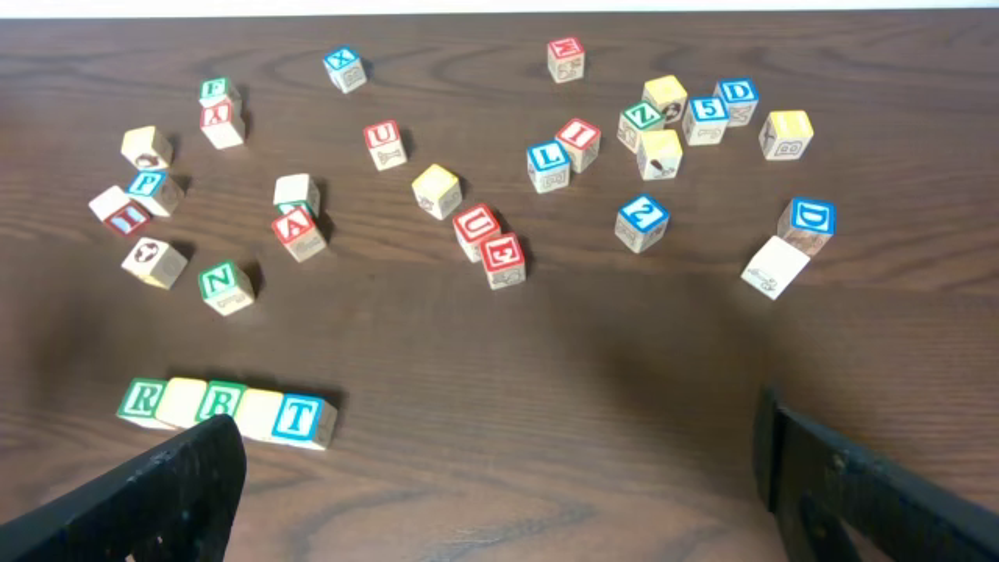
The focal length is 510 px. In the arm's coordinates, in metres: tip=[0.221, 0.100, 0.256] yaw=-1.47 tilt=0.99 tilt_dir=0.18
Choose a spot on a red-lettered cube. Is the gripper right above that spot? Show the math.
Red-lettered cube: at (476, 225)
Spot straight below the gripper: (541, 556)
Error right in the image ≈ -0.043 m
Error up in the image ≈ 0.235 m
Image right, in the arm's axes = (cos(yaw), sin(yaw)) = (cos(-1.47), sin(-1.47)) = (0.101, -0.995)
Image up, in the arm's axes = (-sin(yaw), cos(yaw)) = (0.995, 0.101)
Move = error right · image right + error up · image up = -0.043 · (0.101, -0.995) + 0.235 · (0.995, 0.101) = (0.229, 0.067) m
New position = tip + move = (0.221, 0.100) + (0.229, 0.067) = (0.450, 0.167) m
Distance to move = √(0.229² + 0.067²) = 0.239 m
Lined up (within 0.02 m)? 0.239 ≥ 0.02, so no
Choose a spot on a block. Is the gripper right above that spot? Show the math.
Block: at (643, 216)
Spot straight below the gripper: (541, 556)
Error right in the image ≈ 0.091 m
Error up in the image ≈ 0.237 m
Image right, in the arm's axes = (cos(yaw), sin(yaw)) = (cos(-1.47), sin(-1.47)) = (0.101, -0.995)
Image up, in the arm's axes = (-sin(yaw), cos(yaw)) = (0.995, 0.101)
Move = error right · image right + error up · image up = 0.091 · (0.101, -0.995) + 0.237 · (0.995, 0.101) = (0.245, -0.067) m
New position = tip + move = (0.221, 0.100) + (0.245, -0.067) = (0.466, 0.033) m
Distance to move = √(0.245² + (-0.067)²) = 0.254 m
Lined up (within 0.02 m)? 0.254 ≥ 0.02, so no
